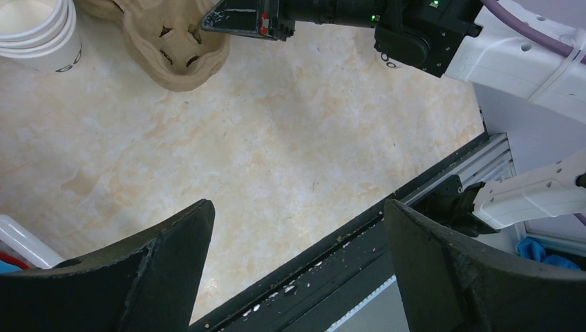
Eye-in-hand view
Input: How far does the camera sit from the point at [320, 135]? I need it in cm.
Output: Around 52.1cm.
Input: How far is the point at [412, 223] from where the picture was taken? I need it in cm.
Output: Maybe 11.1cm.
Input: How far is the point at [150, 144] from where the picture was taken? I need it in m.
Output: Around 0.403m.
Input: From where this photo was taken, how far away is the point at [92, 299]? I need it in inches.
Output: Depth: 2.4in.
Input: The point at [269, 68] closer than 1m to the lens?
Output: yep
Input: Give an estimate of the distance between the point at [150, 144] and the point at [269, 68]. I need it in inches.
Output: ~8.4in
